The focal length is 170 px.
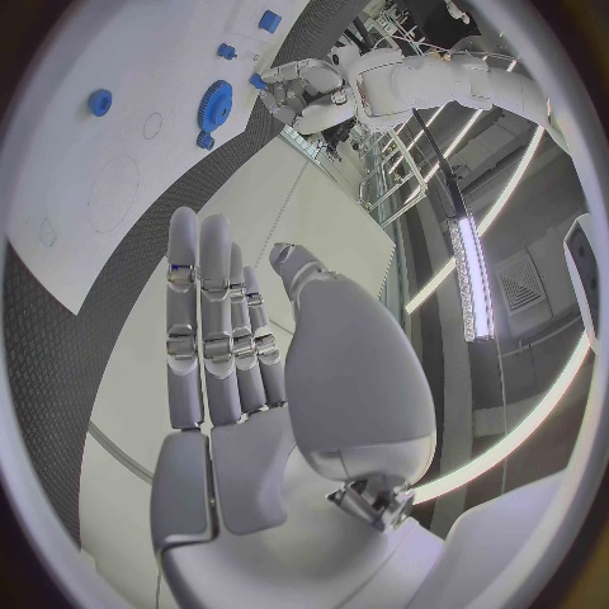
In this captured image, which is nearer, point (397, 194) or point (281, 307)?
point (281, 307)

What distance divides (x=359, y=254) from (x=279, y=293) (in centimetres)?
68.2

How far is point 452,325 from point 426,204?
5.969 ft

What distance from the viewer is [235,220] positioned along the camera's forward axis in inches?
42.62

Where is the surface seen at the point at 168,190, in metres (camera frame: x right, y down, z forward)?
(-0.196, -0.136, 0.190)

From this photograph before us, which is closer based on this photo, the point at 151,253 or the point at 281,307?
the point at 151,253

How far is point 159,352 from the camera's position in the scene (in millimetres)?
881

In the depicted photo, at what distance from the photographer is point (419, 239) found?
2437 mm

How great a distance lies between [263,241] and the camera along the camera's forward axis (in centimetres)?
115.2

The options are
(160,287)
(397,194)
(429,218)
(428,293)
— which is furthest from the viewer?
(397,194)

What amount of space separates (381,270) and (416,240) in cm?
183.0

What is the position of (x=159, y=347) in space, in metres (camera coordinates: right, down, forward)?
(-0.903, 0.217, 0.879)

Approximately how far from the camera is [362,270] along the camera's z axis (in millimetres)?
1335

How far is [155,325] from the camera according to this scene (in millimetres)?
871

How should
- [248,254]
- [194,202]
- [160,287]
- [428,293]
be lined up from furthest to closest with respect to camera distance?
[428,293], [248,254], [160,287], [194,202]

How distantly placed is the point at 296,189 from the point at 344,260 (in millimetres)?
564

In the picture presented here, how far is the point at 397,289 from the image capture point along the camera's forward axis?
2.37 m

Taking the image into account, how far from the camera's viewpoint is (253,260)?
45.28 inches

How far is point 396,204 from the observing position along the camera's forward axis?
315.8 centimetres

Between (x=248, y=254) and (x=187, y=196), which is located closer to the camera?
(x=187, y=196)

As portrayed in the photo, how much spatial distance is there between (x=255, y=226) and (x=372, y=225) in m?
0.92

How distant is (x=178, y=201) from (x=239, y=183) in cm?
100.1

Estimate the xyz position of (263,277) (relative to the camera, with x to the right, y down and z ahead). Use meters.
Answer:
(-0.252, -0.156, 1.182)
